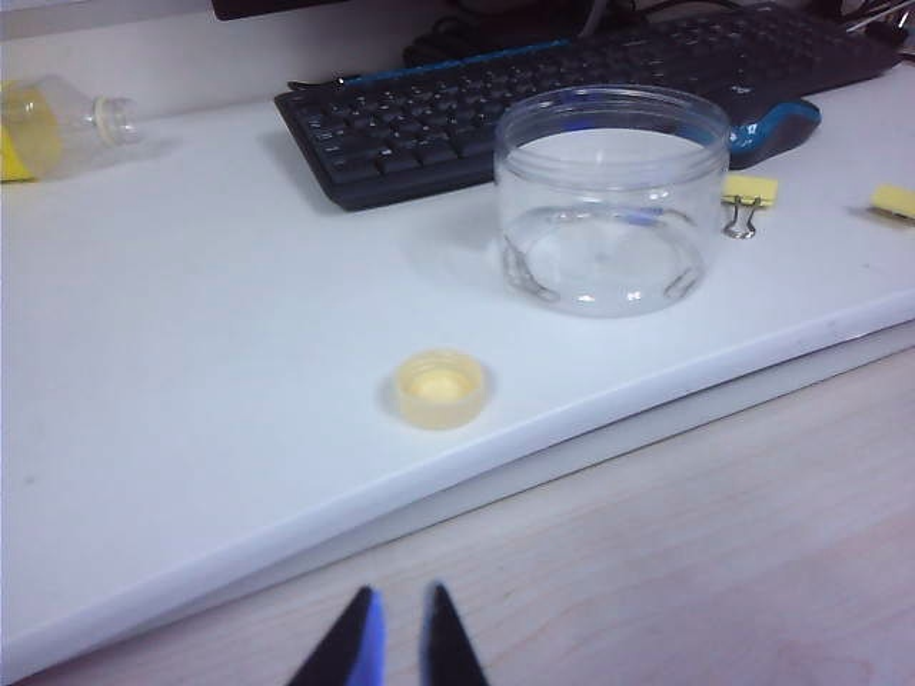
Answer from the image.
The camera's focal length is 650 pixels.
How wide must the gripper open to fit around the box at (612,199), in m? 0.096 metres
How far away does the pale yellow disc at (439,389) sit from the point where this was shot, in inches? 9.5 inches
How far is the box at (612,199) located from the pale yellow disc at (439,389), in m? 0.102 metres
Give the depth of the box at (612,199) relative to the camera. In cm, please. 25.8 centimetres
